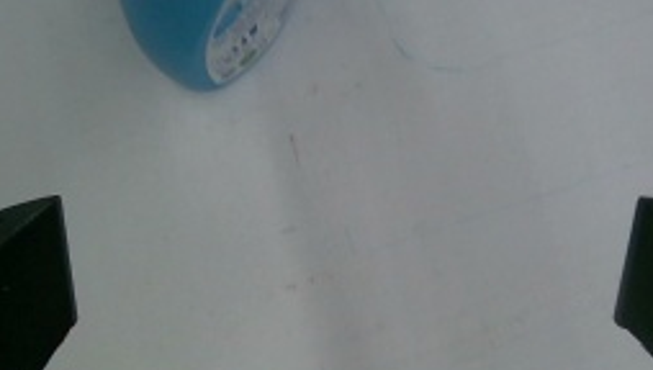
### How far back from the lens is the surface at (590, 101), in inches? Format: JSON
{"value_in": 11.4}

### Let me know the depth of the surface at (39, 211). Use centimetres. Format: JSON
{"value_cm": 8.2}

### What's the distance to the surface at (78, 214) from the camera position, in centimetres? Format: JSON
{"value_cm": 26.3}

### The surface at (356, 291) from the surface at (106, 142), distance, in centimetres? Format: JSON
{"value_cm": 14.1}

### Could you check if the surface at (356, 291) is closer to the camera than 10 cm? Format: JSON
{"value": false}

